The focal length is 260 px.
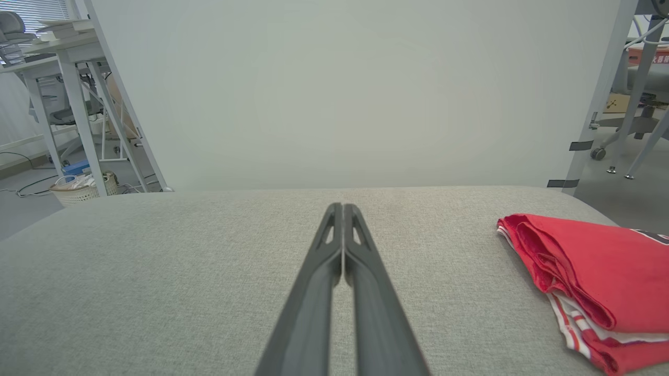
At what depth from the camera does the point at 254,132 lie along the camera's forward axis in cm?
72.4

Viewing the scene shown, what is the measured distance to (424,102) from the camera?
0.588 metres

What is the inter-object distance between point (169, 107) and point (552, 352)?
3.073 ft

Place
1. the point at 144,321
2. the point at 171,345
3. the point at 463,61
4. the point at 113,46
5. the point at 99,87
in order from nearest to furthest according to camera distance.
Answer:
1. the point at 171,345
2. the point at 144,321
3. the point at 463,61
4. the point at 113,46
5. the point at 99,87

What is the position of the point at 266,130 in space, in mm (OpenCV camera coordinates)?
(-185, -160, 714)

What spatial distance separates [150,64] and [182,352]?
0.774m

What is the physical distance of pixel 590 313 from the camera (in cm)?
19.7

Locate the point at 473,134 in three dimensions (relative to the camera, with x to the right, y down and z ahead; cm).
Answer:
(33.0, -12.7, 59.7)

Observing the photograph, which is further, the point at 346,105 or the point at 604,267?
the point at 346,105

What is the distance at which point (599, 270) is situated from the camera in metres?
0.226

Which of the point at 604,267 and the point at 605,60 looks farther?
the point at 605,60

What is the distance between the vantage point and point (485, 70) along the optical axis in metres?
0.531

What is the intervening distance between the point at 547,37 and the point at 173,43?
858mm

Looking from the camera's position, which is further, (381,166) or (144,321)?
(381,166)

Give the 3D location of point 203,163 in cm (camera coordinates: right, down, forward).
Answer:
(-41.6, -8.1, 81.9)

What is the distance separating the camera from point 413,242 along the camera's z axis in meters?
0.331

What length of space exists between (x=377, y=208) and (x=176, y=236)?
0.315 metres

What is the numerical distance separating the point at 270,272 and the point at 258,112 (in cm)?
51.2

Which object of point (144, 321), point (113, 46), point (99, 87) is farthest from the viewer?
point (99, 87)

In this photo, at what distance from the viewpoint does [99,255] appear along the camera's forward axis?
364 mm

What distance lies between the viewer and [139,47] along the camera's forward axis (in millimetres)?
678

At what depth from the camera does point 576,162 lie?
0.571m

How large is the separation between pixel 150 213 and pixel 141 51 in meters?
0.512
